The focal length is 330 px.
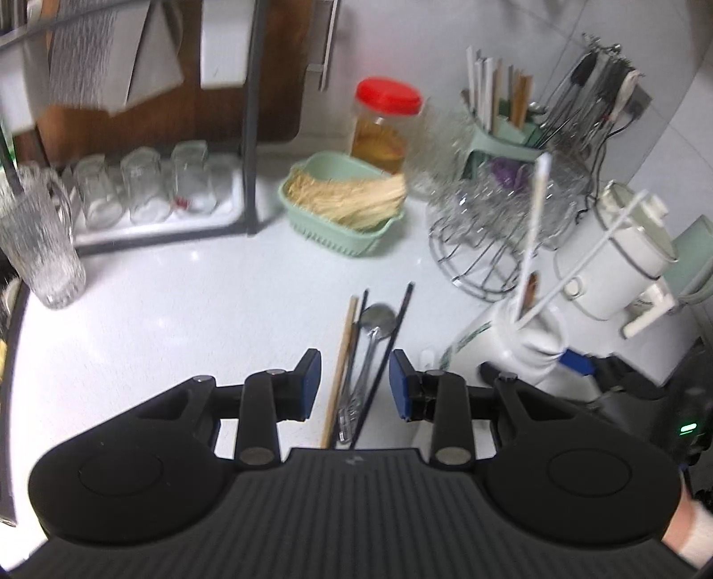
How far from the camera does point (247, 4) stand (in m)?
0.190

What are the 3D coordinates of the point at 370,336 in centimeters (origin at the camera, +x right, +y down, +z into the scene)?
(1.6, 6.1, 35.7)

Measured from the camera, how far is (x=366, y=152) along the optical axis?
0.439 m

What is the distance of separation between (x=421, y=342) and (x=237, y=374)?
20.0 centimetres

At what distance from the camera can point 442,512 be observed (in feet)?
0.143

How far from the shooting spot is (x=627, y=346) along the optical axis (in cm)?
44.6

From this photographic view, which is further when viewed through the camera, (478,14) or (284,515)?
(478,14)

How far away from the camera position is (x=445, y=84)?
1.520ft

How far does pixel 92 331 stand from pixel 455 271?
45.9cm

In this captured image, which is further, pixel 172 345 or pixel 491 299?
pixel 491 299

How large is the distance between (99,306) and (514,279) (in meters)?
0.553

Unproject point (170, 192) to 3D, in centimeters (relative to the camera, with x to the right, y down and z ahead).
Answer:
(-23.4, -11.1, 36.4)

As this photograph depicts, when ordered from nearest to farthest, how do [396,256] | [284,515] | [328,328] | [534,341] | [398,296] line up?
[284,515] < [534,341] < [328,328] < [398,296] < [396,256]

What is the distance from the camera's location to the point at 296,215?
0.371 metres

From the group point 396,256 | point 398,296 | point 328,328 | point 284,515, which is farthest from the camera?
point 396,256

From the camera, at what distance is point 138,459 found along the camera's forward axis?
0.050m

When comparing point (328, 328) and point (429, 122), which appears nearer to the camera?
point (328, 328)

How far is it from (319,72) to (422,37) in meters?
0.174

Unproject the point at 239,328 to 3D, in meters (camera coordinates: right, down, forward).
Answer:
(-0.119, 0.050, 0.326)

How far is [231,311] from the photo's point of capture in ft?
1.101

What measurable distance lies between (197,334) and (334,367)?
0.473 ft

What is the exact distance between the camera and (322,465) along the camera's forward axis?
0.057 meters

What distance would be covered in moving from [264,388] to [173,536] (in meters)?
0.057
